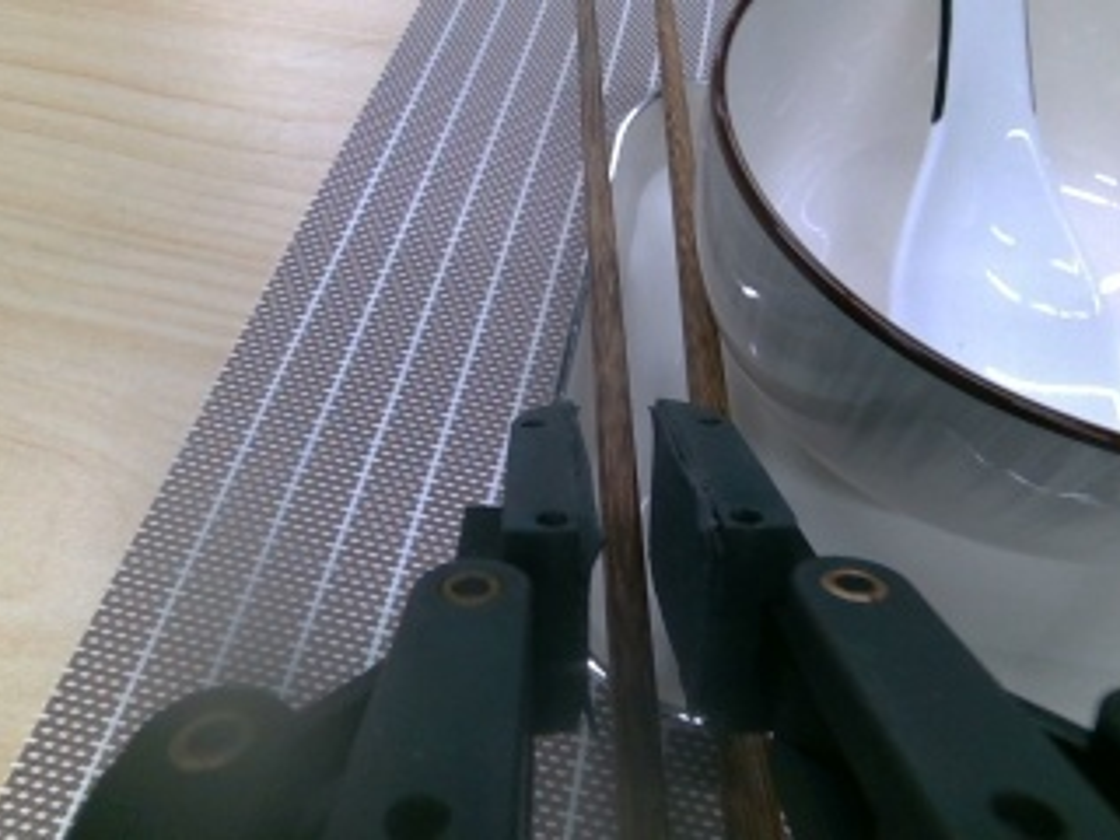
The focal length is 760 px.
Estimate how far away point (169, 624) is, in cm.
13.3
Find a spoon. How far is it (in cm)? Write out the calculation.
Location: (995, 299)
Endpoints: (898, 254), (1059, 207)
Size in pixels = sqrt((1059 - 898)^2 + (254 - 207)^2) = 168 px
Real size: about 3.1 cm
Depth = focal length * real size / size in pixels = 760 * 3.1 / 168 = 14.0 cm
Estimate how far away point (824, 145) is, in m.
0.14
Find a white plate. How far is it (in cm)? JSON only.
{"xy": [1076, 628], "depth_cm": 13.3}
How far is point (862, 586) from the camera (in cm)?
7.0
